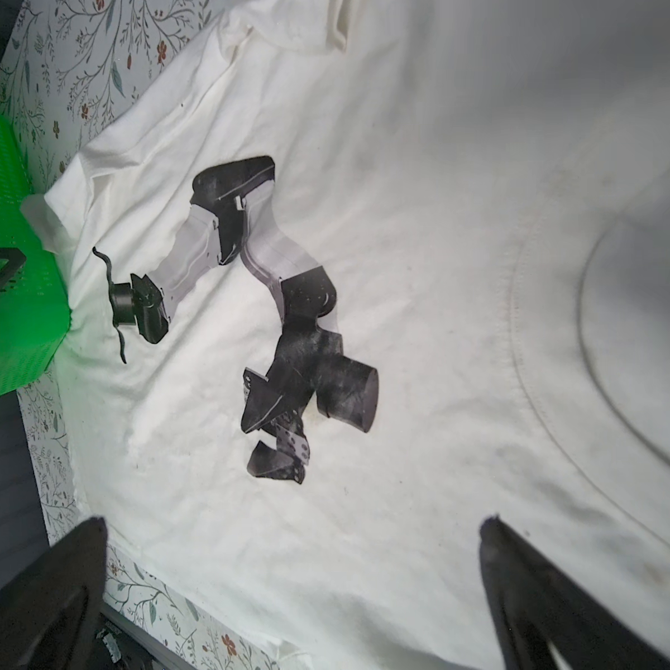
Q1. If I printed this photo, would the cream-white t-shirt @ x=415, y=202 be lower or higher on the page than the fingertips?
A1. higher

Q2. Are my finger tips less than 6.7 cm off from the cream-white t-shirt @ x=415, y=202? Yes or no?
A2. no

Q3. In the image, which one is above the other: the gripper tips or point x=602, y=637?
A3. the gripper tips

